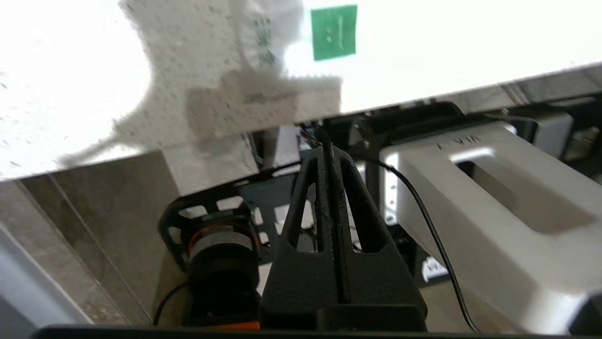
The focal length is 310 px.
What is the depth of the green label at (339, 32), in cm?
19.5
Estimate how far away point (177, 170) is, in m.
1.120
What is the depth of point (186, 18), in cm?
16.7
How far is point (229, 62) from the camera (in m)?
0.183
